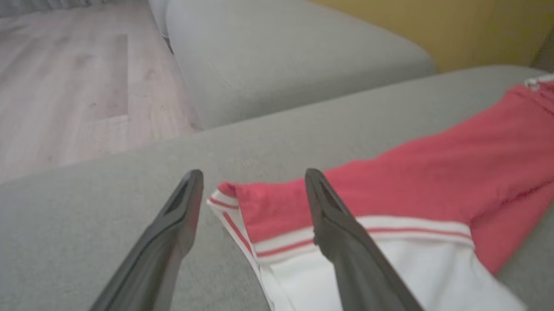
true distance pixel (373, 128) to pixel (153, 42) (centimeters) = 179.9
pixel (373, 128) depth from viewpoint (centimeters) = 34.1
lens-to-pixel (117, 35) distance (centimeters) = 180.7
